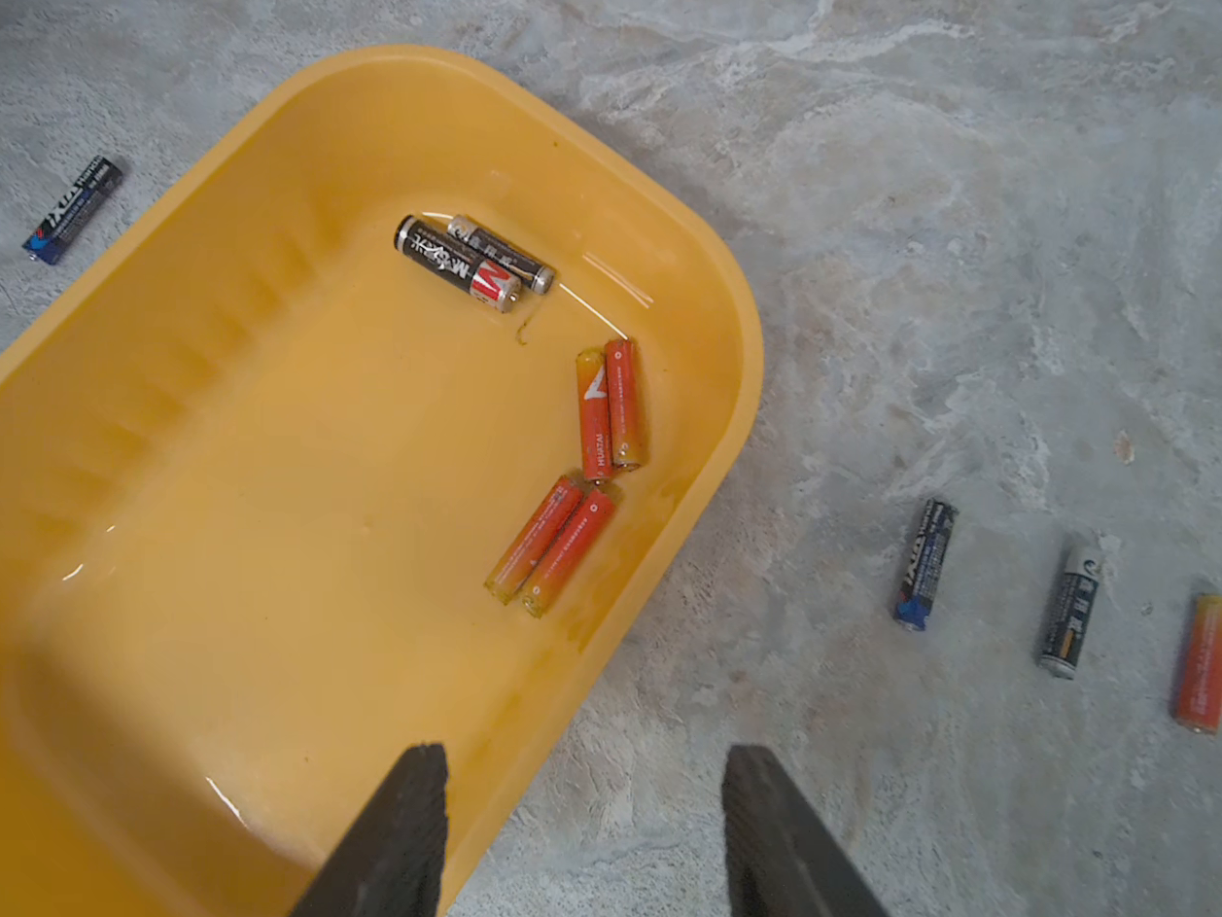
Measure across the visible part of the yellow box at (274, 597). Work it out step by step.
Physical span ≈ 17.7 cm
Endpoints: (15, 342), (503, 821)
Apparent span = sqrt((503 - 15)^2 + (821 - 342)^2) = 684 px
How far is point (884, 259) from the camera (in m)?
0.267
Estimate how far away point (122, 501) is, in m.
0.225
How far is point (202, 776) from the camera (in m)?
0.205
